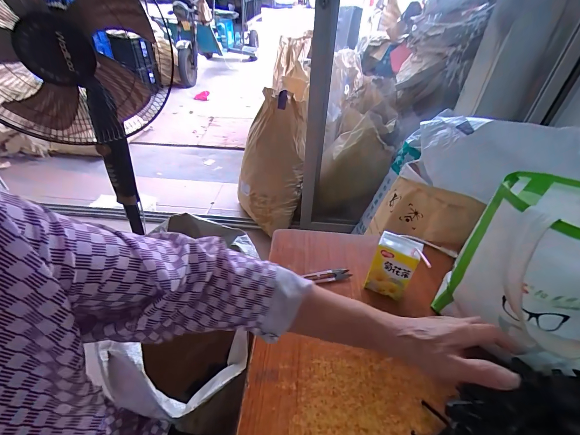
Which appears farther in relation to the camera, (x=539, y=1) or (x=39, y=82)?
(x=539, y=1)

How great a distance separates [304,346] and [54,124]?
0.702m

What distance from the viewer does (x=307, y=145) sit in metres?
1.254

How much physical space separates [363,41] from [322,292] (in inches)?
97.63

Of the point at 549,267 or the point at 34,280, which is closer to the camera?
the point at 34,280

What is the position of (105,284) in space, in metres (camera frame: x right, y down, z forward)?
(-0.149, 0.054, 0.224)

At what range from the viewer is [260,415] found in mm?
348

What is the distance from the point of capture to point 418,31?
148.3 cm

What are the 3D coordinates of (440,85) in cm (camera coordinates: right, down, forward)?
(76.2, -67.1, 140.8)

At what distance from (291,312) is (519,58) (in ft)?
4.548

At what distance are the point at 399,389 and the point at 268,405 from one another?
0.582ft

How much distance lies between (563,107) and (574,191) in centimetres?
97.7

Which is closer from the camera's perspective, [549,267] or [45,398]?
[45,398]

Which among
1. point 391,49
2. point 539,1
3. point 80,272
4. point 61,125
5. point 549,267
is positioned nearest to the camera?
point 80,272

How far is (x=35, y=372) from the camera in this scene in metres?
0.211

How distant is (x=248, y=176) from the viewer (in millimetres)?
1346

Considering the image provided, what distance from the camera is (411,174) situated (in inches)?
28.55

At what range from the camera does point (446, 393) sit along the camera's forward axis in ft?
1.207

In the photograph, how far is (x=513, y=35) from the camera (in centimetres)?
103.1

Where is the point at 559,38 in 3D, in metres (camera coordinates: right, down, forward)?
(0.973, -0.647, 1.002)

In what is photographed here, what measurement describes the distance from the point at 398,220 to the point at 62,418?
71.9 centimetres

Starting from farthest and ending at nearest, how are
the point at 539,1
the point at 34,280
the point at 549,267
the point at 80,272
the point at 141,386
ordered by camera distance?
1. the point at 539,1
2. the point at 141,386
3. the point at 549,267
4. the point at 80,272
5. the point at 34,280

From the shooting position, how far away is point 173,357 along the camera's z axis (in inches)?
34.93
